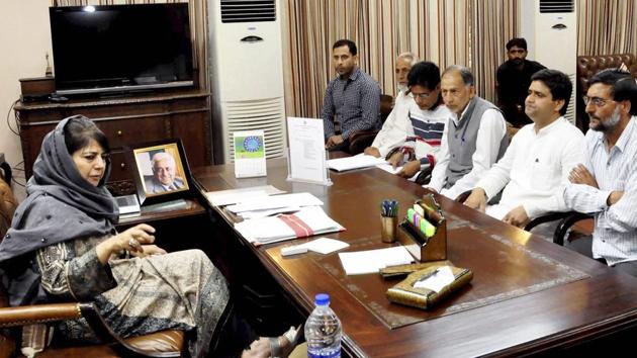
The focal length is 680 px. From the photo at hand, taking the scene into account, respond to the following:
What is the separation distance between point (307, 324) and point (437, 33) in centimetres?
480

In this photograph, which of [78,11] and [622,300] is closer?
[622,300]

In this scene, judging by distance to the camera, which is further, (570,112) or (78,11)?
(570,112)

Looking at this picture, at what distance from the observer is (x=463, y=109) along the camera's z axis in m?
3.43

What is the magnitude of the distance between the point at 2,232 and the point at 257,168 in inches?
51.4

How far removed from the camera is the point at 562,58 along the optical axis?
629 cm

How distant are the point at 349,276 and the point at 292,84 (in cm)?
373

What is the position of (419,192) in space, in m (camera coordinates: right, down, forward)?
(0.42, 0.06, 2.84)

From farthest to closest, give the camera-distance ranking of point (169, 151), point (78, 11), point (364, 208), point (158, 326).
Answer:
point (78, 11), point (169, 151), point (364, 208), point (158, 326)

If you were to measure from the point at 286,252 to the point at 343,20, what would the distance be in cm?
377

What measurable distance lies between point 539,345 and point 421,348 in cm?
27

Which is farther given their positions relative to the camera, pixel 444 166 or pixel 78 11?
pixel 78 11

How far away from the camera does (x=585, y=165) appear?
277 centimetres

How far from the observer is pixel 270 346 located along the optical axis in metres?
2.26

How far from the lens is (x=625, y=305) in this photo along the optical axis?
168cm

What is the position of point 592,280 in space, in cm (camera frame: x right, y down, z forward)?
(74, 27, 183)

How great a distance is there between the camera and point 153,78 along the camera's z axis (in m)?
4.81

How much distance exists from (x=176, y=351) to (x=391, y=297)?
737 mm

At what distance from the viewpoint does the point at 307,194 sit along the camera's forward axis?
2.85m

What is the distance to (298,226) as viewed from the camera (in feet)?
7.90

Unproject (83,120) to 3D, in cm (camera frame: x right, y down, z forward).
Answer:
(-80, -20, 229)

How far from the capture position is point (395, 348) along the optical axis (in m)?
1.52

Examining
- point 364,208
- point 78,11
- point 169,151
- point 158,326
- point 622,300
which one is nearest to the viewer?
point 622,300
